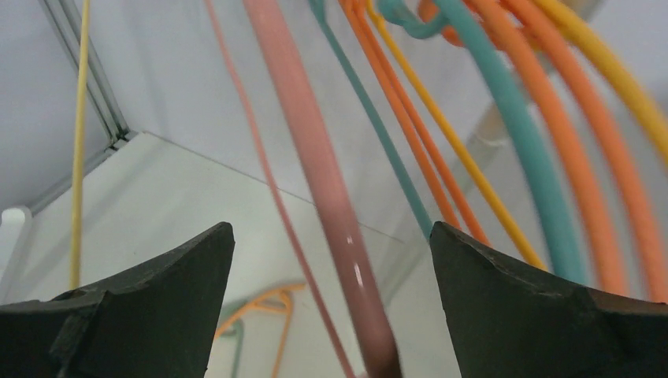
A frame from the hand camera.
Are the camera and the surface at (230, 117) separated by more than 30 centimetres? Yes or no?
yes
